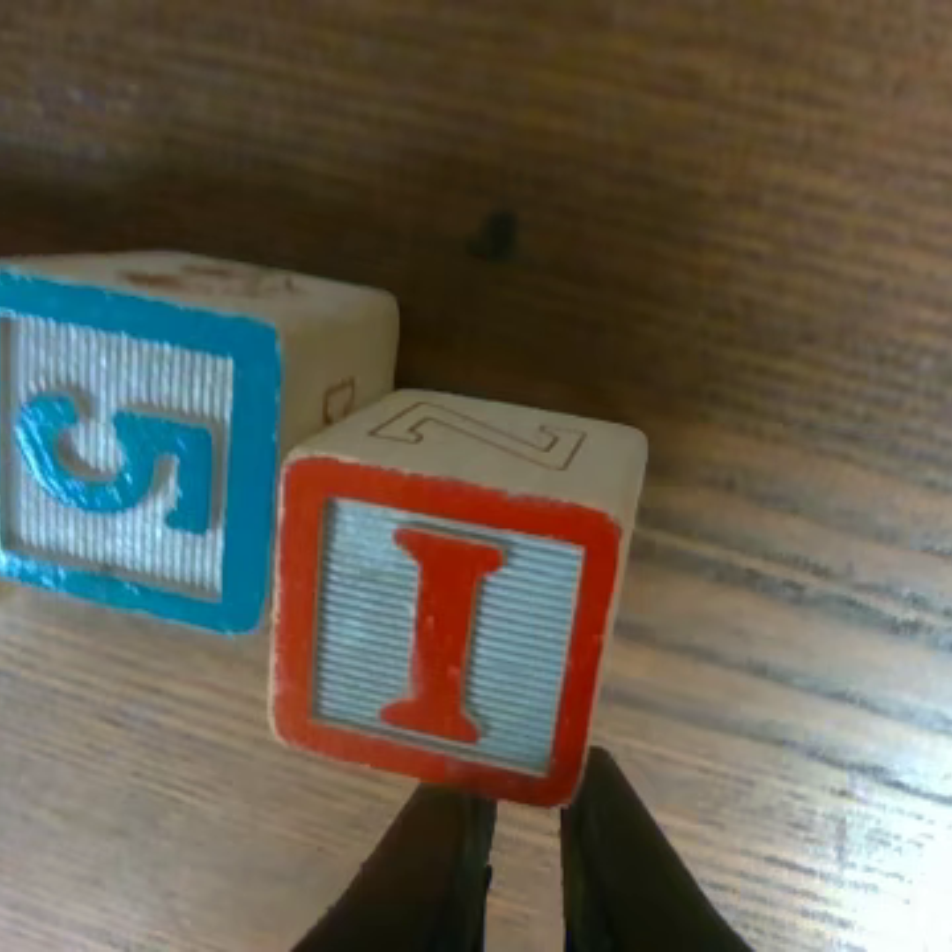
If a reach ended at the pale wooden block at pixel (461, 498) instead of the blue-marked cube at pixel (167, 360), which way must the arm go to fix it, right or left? left
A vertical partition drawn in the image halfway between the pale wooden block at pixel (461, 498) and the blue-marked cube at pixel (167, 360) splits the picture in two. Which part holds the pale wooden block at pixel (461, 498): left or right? right
